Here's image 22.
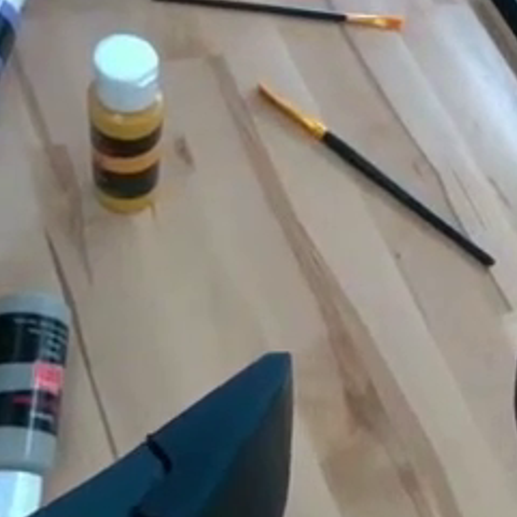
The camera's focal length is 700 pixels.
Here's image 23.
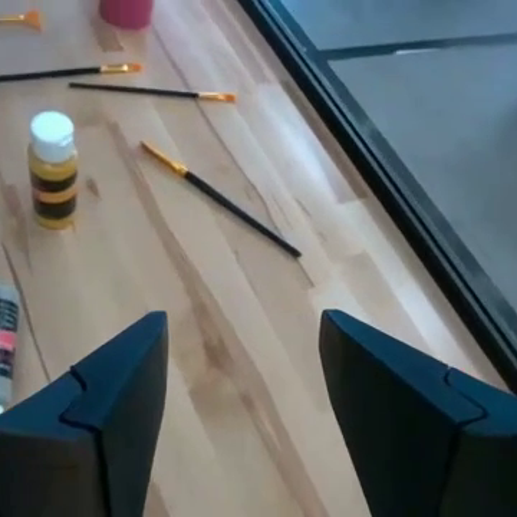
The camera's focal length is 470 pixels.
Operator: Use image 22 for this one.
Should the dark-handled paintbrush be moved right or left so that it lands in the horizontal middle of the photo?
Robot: left
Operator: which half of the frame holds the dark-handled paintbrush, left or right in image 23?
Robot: left
